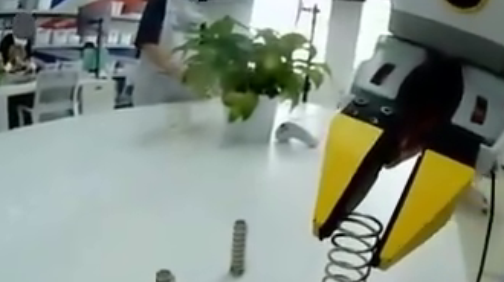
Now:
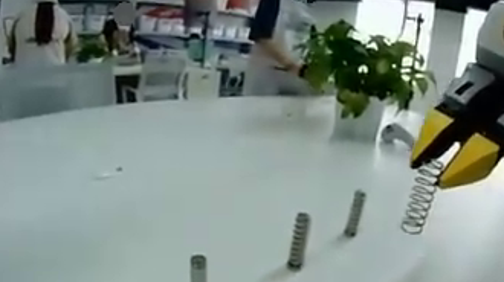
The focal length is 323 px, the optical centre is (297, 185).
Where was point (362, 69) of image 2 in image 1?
[250, 66]
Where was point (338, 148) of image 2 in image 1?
[227, 157]
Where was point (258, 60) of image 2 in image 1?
[146, 66]
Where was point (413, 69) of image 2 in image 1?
[306, 62]
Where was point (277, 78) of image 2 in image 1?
[163, 84]
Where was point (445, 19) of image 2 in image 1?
[342, 8]
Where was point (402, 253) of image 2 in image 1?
out of view
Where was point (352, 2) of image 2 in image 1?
out of view
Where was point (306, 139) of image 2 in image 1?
[196, 148]
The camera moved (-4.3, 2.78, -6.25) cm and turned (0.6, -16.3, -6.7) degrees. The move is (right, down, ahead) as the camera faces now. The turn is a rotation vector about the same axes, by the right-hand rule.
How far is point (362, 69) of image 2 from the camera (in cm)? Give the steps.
Same point in image 1: (250, 66)
Lens distortion: too large to triangulate
Depth: about 81.8 cm
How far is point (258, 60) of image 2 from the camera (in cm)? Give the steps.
Same point in image 1: (146, 66)
Lens distortion: too large to triangulate
Depth: about 155.7 cm
